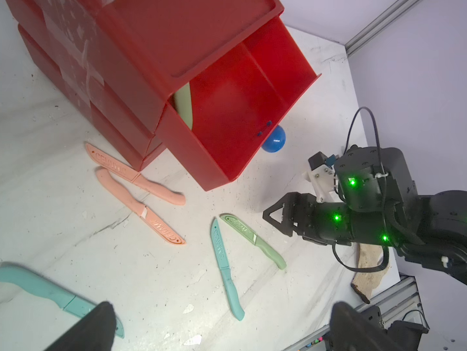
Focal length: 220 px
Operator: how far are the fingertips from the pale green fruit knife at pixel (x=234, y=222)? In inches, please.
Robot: 12.8 inches.
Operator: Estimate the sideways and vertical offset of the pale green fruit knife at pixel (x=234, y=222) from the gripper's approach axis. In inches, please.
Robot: Right 0.6 inches, down 6.0 inches.
